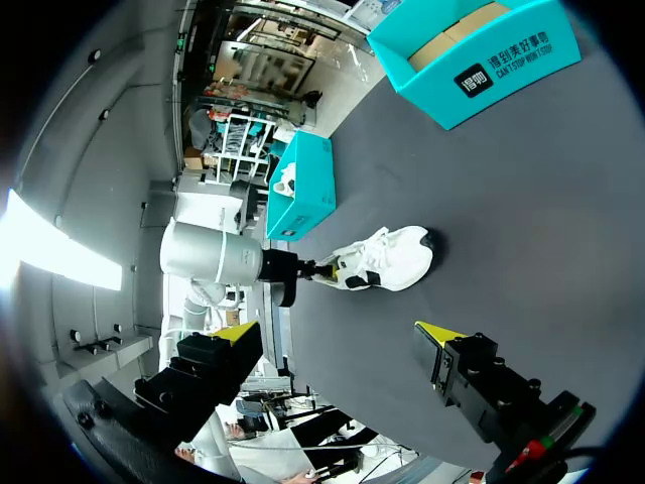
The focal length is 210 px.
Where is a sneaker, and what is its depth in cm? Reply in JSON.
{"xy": [390, 261], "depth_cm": 36.1}
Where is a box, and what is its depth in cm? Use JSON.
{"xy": [292, 217], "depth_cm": 69.2}
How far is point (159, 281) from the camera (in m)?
3.471
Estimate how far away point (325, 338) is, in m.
0.670
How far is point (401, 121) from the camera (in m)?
0.421
